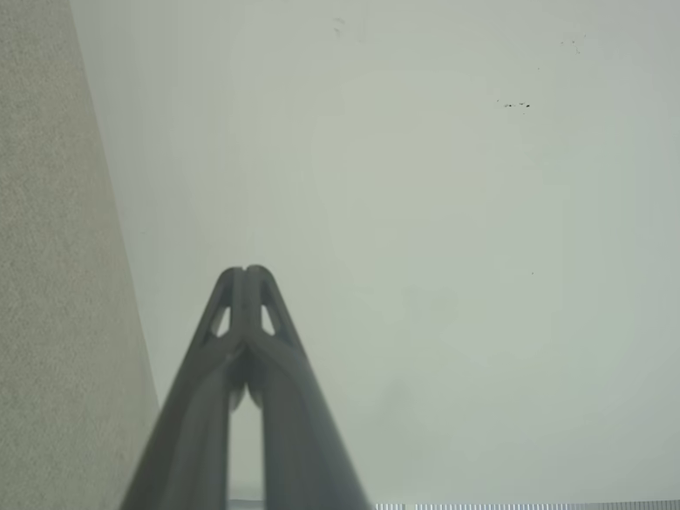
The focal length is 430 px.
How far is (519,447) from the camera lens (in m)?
1.058

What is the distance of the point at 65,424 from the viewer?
0.240 metres

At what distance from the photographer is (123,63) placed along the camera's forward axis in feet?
1.640

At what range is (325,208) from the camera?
0.669 meters

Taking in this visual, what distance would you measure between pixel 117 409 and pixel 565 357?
88.8 cm

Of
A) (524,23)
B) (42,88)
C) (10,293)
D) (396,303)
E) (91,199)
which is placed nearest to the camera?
(10,293)

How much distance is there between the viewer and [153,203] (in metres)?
0.621

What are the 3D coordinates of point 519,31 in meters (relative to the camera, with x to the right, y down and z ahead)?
(0.220, -0.278, 0.563)

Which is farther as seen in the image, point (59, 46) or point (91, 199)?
point (91, 199)

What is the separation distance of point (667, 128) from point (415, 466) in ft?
3.011

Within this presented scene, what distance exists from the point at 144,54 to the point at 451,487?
3.809ft

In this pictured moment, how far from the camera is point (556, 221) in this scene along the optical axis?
0.746m

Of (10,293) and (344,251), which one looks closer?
(10,293)

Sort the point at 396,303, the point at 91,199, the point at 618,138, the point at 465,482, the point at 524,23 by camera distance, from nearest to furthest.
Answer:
the point at 91,199 → the point at 524,23 → the point at 618,138 → the point at 396,303 → the point at 465,482

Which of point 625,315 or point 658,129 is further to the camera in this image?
point 625,315

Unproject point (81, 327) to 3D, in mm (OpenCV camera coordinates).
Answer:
(-172, 49, 260)

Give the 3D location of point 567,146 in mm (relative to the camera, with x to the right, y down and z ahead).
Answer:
(324, -156, 670)

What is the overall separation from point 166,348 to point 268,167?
16.92 inches

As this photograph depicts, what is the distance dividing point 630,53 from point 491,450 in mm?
890

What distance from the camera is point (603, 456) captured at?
104.6 cm

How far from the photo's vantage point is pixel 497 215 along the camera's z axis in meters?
0.723

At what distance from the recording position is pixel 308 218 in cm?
67.6

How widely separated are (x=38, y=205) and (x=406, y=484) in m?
1.206
